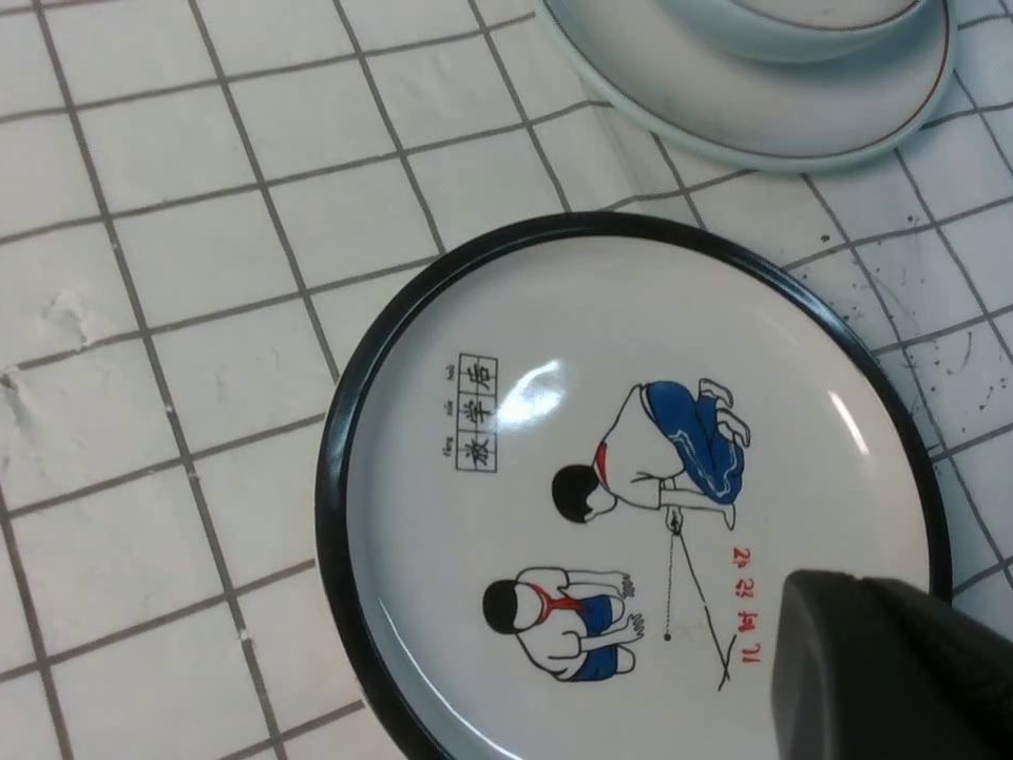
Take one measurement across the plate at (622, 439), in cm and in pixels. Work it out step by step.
Physical size ~ 18.7 cm
Edges: (317, 486), (936, 486)
Size in pixels = 936 - 317 = 619 px
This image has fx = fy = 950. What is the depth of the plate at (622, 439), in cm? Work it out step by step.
Distance = focal length * physical size / size in pixels = 950 * 18.7 / 619 = 28.7 cm
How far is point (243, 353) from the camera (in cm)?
28.2
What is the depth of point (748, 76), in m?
0.350
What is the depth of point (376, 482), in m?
0.265
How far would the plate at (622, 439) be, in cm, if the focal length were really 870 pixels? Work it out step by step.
Distance = focal length * physical size / size in pixels = 870 * 18.7 / 619 = 26.3 cm
